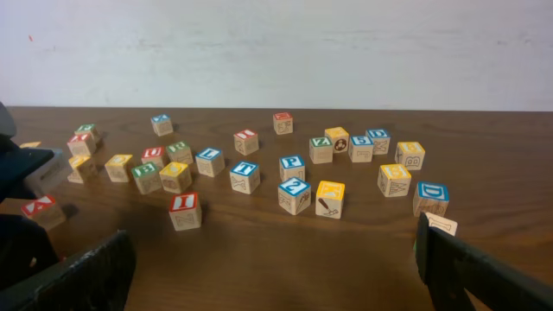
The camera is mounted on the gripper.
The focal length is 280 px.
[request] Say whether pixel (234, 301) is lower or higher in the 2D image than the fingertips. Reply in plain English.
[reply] Pixel (234, 301) is lower in the 2D image.
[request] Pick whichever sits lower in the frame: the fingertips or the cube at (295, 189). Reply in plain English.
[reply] The fingertips are lower in the frame.
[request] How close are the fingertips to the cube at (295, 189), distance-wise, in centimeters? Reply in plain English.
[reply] The cube at (295, 189) sits 24.0 cm from the gripper's fingertips.
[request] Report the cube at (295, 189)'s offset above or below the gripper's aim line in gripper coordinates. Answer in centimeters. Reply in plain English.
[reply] For the arm to point straight at the cube at (295, 189), its up/down shift in the gripper's frame is 10.5 cm down.
